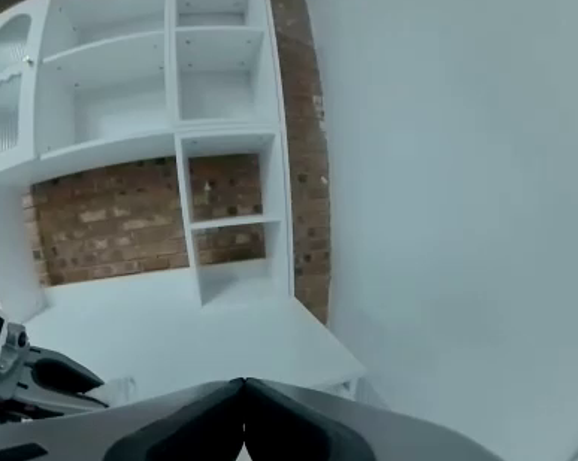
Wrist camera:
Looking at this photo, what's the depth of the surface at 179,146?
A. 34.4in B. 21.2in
B
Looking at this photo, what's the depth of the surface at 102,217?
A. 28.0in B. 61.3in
A
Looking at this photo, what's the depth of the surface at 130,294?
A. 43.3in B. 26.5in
B
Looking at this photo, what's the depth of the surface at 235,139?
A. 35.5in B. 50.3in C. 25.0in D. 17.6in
C
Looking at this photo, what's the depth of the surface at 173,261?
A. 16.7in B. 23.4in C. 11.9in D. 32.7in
D
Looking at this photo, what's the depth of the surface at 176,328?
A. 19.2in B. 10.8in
A
